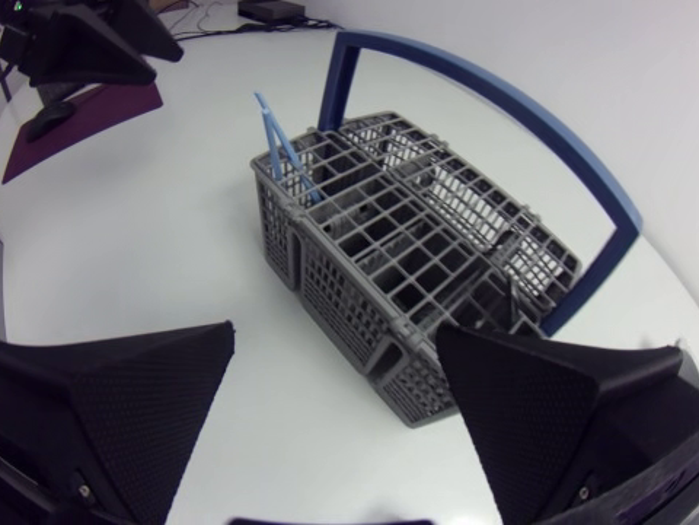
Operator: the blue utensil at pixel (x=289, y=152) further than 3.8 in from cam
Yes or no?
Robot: yes
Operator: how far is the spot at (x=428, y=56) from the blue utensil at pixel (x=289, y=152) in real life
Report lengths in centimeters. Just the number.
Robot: 11.9
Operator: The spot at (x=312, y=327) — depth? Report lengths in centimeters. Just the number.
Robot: 28.3
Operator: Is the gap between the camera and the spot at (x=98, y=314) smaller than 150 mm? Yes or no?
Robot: no
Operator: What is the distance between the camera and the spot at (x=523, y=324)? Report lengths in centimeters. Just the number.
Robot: 17.1
